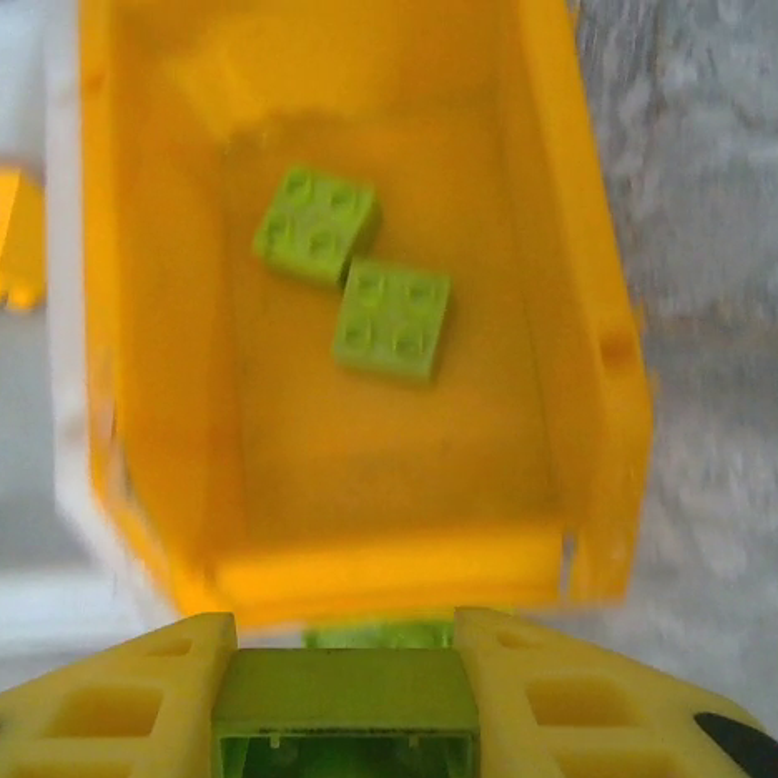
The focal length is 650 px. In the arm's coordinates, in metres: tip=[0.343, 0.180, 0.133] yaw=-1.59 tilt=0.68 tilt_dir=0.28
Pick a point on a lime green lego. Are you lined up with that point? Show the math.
Lime green lego: at (344, 699)
Where the gripper would land, going straight down: (343, 645)
Gap right in the image ≈ 0.005 m
Gap up in the image ≈ -0.003 m
Image right, in the arm's axes = (cos(yaw), sin(yaw)) = (cos(-1.59), sin(-1.59)) = (-0.019, -1.000)
Image up, in the arm's axes = (-sin(yaw), cos(yaw)) = (1.000, -0.019)
Move = gap right × image right + gap up × image up = 0.005 × (-0.019, -1.000) + (-0.003) × (1.000, -0.019) = (-0.003, -0.005) m
Goal = tip + move = (0.343, 0.180) + (-0.003, -0.005) = (0.340, 0.175) m
Distance to move = √((-0.003)² + (-0.005)²) = 0.006 m
Lined up (within 0.02 m)? 0.006 < 0.02, so yes
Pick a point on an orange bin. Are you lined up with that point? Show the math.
Orange bin: at (384, 574)
Where the gripper would land, going straight down: (343, 645)
Gap right in the image ≈ -0.007 m (measured in the arm's xy plane; from this camera angle, the point appears right of the landing spot)
Gap up in the image ≈ 0.005 m
Image right, in the arm's axes = (cos(yaw), sin(yaw)) = (cos(-1.59), sin(-1.59)) = (-0.019, -1.000)
Image up, in the arm's axes = (-sin(yaw), cos(yaw)) = (1.000, -0.019)
Move = gap right × image right + gap up × image up = -0.007 × (-0.019, -1.000) + 0.005 × (1.000, -0.019) = (0.005, 0.007) m
Goal = tip + move = (0.343, 0.180) + (0.005, 0.007) = (0.348, 0.187) m
Distance to move = √(0.005² + 0.007²) = 0.009 m
Lined up (within 0.02 m)? 0.009 < 0.02, so yes
